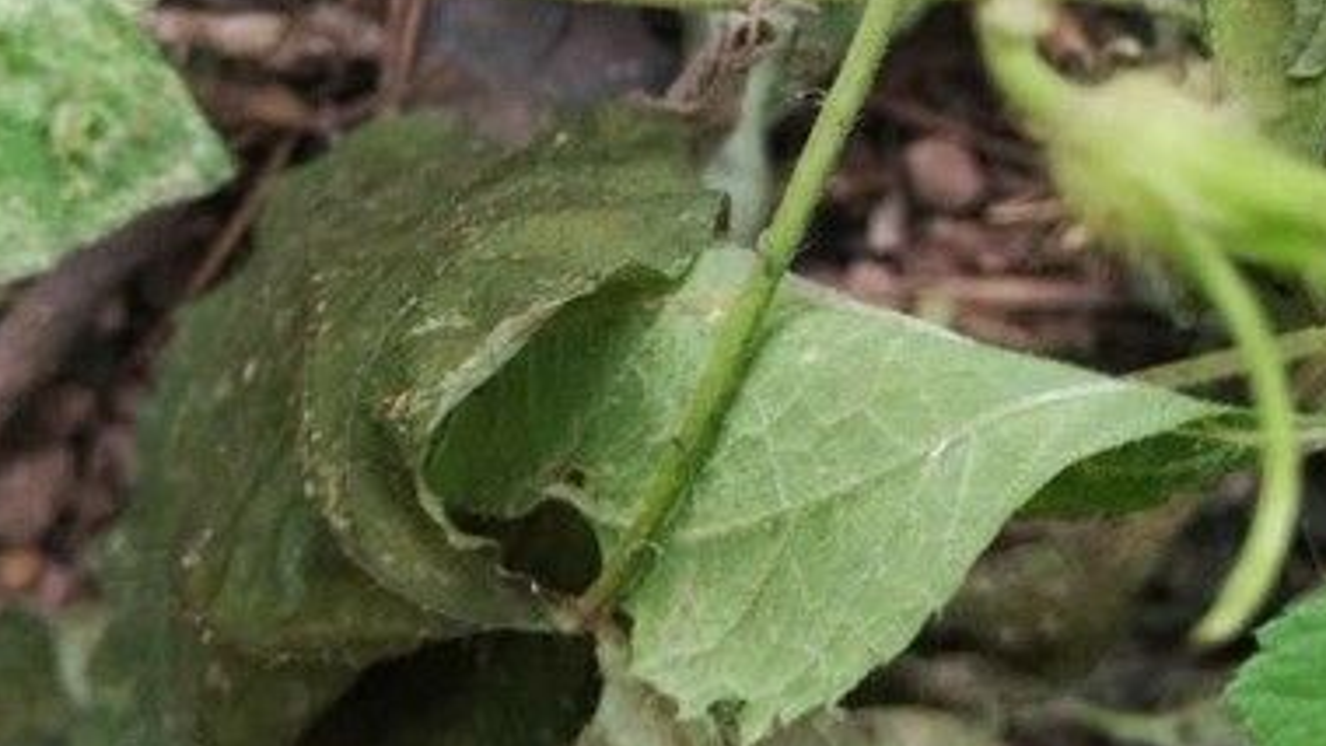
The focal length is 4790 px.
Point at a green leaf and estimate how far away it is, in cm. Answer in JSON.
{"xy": [785, 478], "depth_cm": 34.6}
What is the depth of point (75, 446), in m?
0.45
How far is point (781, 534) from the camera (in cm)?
34.6
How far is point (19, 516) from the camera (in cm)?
44.4
